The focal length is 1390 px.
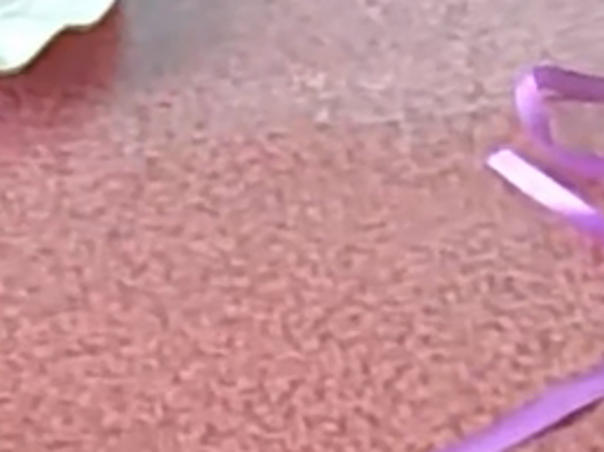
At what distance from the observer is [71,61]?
1.912 feet

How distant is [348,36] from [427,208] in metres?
0.098

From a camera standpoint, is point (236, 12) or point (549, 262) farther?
point (236, 12)

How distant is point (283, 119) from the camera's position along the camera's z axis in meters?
0.573

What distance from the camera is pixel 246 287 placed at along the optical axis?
516 mm

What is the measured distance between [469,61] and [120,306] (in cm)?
20.0

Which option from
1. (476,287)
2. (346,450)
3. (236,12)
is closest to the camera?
(346,450)

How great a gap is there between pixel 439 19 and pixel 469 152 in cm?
8.2

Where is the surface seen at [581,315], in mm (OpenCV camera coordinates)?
(100, 32, 528)

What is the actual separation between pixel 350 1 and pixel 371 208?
12.1 centimetres

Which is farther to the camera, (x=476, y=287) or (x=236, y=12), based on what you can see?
(x=236, y=12)

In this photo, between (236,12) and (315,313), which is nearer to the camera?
(315,313)

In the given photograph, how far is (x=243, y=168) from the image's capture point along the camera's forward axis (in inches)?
21.83

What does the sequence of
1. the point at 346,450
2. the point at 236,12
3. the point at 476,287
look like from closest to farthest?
1. the point at 346,450
2. the point at 476,287
3. the point at 236,12

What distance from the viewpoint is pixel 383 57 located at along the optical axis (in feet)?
1.983

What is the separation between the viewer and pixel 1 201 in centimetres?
52.6

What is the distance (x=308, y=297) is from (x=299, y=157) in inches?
2.72

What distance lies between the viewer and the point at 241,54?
59.5cm

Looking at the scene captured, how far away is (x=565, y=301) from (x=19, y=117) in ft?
0.732

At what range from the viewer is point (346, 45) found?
1.989 ft

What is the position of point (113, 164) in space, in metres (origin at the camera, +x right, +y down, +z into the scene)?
(-0.074, -0.024, 0.546)

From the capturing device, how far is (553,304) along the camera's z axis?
0.530m

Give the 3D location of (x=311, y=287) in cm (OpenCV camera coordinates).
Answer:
(0.3, 2.3, 52.0)
